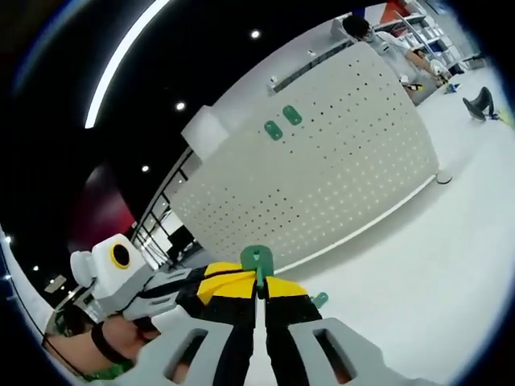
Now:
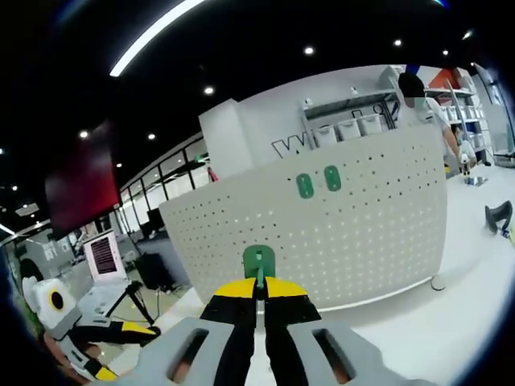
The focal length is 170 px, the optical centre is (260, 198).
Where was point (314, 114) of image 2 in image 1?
[283, 87]
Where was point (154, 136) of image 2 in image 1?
[147, 167]
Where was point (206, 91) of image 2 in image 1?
[178, 107]
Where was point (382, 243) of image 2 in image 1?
[364, 153]
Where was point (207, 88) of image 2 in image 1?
[178, 105]
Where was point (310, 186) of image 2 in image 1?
[277, 128]
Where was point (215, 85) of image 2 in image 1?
[184, 99]
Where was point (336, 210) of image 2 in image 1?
[308, 139]
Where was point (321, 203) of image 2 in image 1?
[292, 139]
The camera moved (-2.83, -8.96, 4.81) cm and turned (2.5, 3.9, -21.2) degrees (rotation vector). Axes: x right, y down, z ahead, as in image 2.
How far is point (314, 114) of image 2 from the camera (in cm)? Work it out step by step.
Same point in image 1: (283, 87)
Lens distortion: too large to triangulate
Depth by eye ≈ 214.0 cm
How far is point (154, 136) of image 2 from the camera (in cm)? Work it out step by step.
Same point in image 1: (147, 167)
Lens distortion: too large to triangulate
Depth by eye ≈ 283.7 cm
